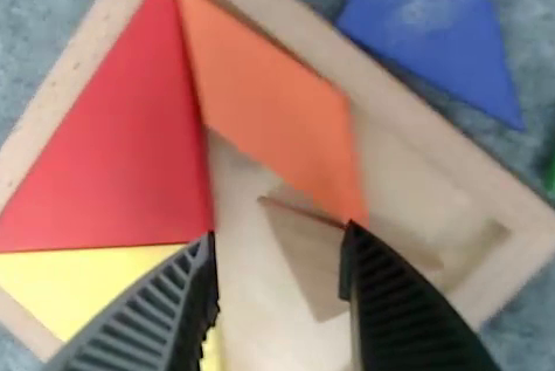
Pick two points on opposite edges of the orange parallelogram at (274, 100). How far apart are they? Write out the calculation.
Real size ≈ 2.6 cm
Opposite edges: (240, 149), (302, 62)
Size in the image = sqrt((302 - 240)^2 + (149 - 62)^2) = 107 px
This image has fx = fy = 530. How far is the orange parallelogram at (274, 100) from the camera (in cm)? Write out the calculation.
Distance = focal length * real size / size in the image = 530 * 2.6 / 107 = 12.9 cm
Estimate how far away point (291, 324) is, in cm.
13.9
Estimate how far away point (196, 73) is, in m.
0.129
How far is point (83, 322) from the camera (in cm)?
14.6
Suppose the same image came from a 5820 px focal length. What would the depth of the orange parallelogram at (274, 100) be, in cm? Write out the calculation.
Distance = focal length * real size / size in the image = 5820 * 2.6 / 107 = 141.4 cm
